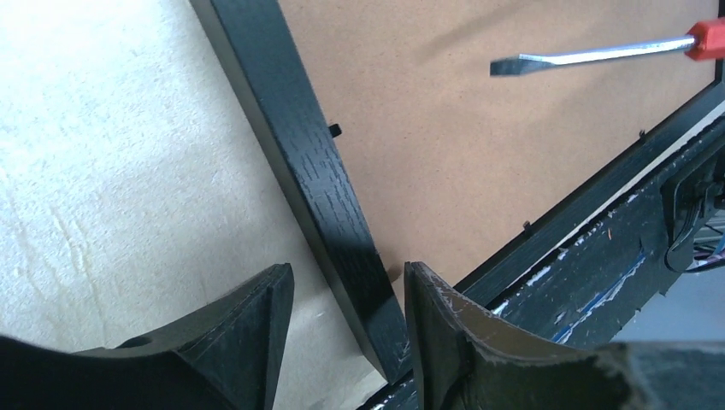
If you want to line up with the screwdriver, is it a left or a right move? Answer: right
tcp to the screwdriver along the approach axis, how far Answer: 0.030 m
